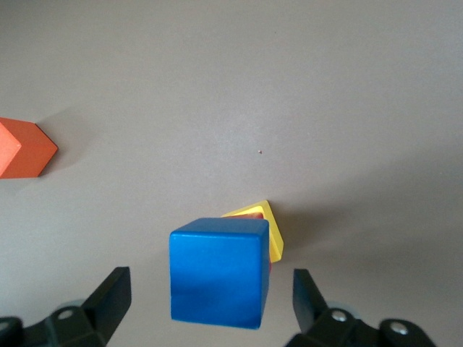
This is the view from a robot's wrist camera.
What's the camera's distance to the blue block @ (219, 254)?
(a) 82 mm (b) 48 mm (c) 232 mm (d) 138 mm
d
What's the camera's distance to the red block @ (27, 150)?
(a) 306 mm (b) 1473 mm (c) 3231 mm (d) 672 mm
a
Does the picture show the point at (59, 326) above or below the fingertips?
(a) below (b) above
a
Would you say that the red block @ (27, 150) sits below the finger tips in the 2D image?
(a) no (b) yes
a
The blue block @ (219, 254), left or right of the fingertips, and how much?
right 4 mm
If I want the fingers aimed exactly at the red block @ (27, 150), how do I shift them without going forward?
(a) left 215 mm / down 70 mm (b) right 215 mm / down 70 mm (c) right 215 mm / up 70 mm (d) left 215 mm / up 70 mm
d
